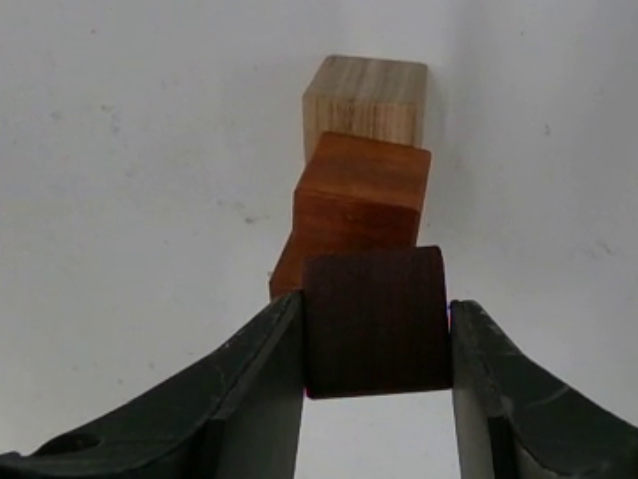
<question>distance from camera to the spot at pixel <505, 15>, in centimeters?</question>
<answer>18.3 centimeters</answer>
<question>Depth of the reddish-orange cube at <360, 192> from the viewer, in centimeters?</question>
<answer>15.8 centimeters</answer>
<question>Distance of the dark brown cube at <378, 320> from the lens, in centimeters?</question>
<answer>14.7 centimeters</answer>
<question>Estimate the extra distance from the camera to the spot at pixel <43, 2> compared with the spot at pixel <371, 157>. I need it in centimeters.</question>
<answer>4.1 centimeters</answer>
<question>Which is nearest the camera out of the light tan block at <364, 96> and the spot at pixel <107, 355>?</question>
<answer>the light tan block at <364, 96></answer>
